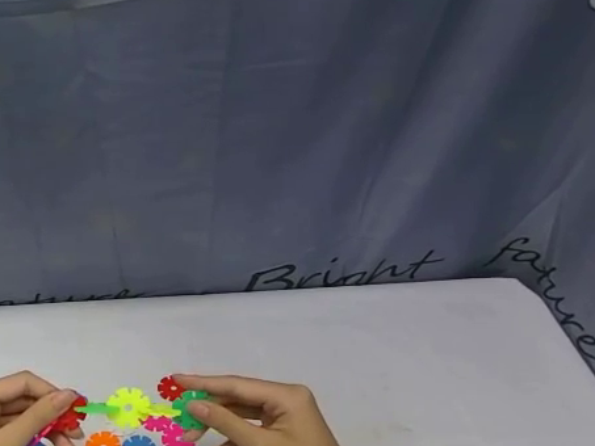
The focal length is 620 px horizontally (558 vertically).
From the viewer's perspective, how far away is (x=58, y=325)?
2.079ft

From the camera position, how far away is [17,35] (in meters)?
0.394

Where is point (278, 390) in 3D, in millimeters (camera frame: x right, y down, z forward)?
(-12, 129, 427)

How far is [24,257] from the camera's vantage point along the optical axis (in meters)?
0.568

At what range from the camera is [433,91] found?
59.1cm

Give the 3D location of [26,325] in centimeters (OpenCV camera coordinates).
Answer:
(-29.1, 12.2, 62.2)

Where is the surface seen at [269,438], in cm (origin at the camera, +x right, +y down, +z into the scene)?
(-1.7, 16.1, 40.9)

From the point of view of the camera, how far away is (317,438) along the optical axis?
41.7 cm

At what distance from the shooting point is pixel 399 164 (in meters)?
0.646

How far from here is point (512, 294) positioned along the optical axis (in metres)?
0.785

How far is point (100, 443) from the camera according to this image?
533 mm

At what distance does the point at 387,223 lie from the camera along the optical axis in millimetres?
701
